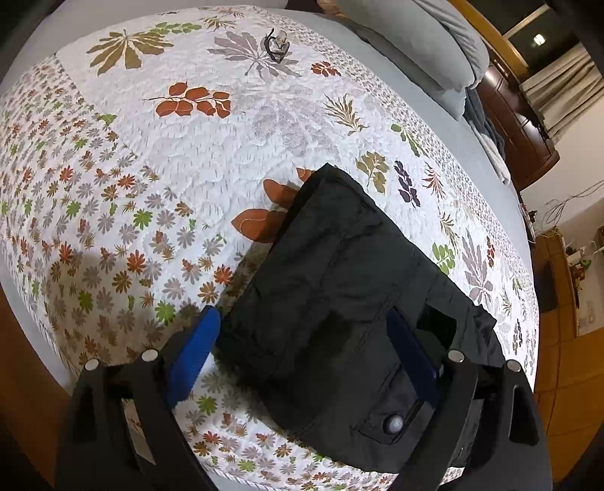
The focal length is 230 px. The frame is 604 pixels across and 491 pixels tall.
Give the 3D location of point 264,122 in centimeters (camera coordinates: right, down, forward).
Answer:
(-4.0, -13.2, 21.7)

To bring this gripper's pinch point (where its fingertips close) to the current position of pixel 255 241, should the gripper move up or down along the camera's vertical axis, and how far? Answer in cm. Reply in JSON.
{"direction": "up", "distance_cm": 3.9}

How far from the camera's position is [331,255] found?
144 mm

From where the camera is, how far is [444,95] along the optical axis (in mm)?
712

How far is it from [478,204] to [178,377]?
0.762 m

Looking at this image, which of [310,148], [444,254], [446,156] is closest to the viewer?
[310,148]

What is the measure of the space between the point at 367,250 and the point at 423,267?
0.221 feet

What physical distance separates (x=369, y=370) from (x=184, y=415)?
122 mm

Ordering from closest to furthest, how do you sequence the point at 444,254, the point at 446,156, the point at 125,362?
the point at 125,362, the point at 444,254, the point at 446,156

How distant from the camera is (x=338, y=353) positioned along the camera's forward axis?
0.123m

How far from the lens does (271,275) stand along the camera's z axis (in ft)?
0.415

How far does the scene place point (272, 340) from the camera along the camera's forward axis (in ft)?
0.355

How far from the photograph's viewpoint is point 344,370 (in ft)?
0.397

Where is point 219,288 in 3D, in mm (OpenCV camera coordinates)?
(-54, 26, 141)

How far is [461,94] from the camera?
694mm

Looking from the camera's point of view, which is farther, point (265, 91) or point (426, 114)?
point (426, 114)

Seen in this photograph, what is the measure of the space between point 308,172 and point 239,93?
127 millimetres

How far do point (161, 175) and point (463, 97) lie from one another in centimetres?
121.4

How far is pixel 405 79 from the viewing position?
669 mm

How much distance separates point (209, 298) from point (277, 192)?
0.106 meters

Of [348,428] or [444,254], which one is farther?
[444,254]

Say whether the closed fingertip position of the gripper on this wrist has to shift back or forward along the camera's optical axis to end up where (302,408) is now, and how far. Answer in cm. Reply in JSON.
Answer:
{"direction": "back", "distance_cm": 3.1}

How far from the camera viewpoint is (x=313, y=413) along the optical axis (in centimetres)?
10.1

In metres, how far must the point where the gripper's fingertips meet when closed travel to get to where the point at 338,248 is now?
0.044

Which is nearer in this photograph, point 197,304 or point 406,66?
point 197,304

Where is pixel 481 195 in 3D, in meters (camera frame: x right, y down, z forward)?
(0.592, -0.174, 0.585)

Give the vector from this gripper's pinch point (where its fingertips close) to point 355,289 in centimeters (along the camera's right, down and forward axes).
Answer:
(3.3, -0.9, 1.3)
